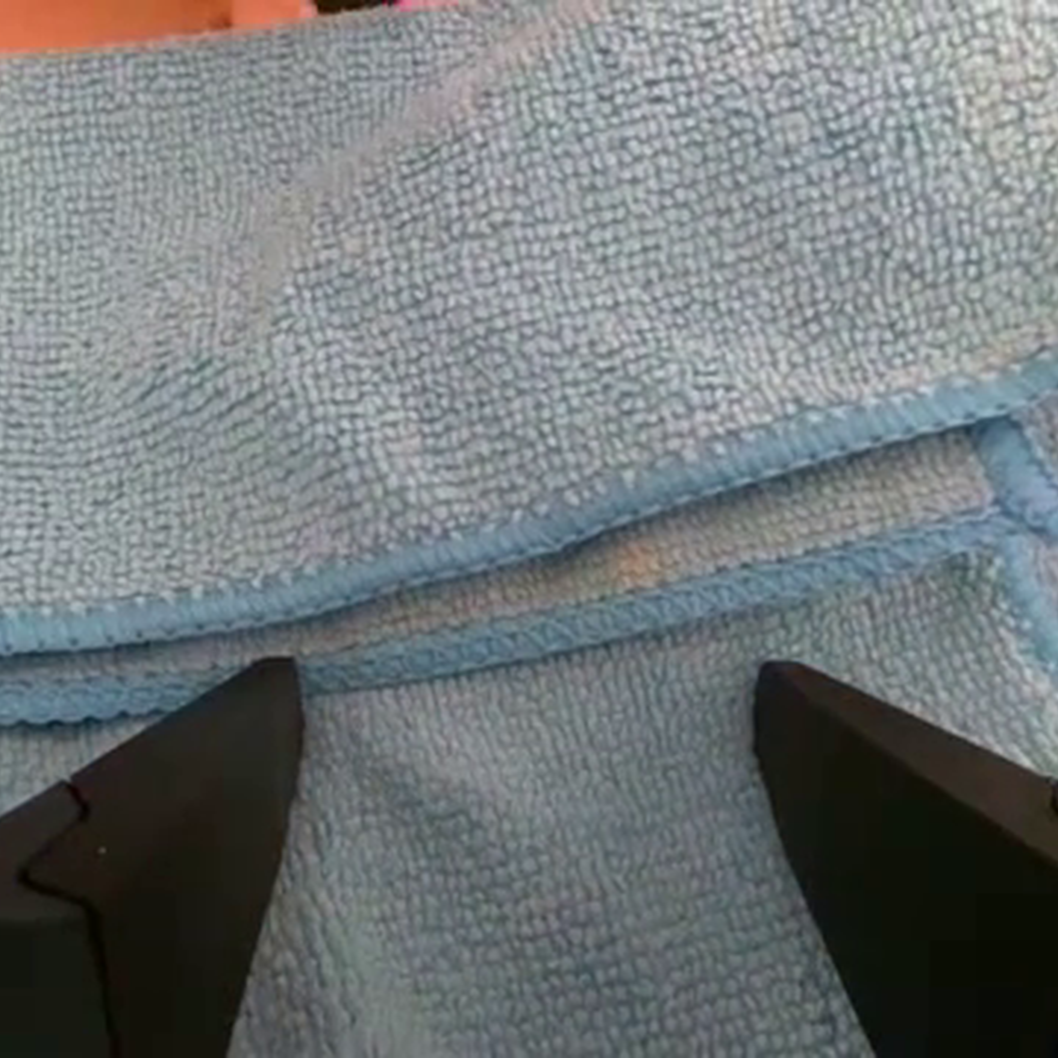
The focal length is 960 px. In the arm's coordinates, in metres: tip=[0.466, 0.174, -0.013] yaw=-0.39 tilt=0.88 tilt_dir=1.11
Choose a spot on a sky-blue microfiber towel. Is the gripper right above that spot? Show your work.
Sky-blue microfiber towel: pixel (533, 357)
Spot straight below the gripper: (546, 696)
Gap right in the picture ≈ -0.004 m
Gap up in the picture ≈ 0.030 m
Picture right, in the arm's axes = (cos(yaw), sin(yaw)) = (cos(-0.39), sin(-0.39)) = (0.925, -0.380)
Picture up, in the arm's axes = (-sin(yaw), cos(yaw)) = (0.380, 0.925)
Move = gap right × picture right + gap up × picture up = -0.004 × (0.925, -0.380) + 0.030 × (0.380, 0.925) = (0.008, 0.029) m
Goal = tip + move = (0.466, 0.174) + (0.008, 0.029) = (0.474, 0.203) m
Length of the move = √(0.008² + 0.029²) = 0.030 m
Lined up (within 0.02 m)? 0.030 ≥ 0.02, so no
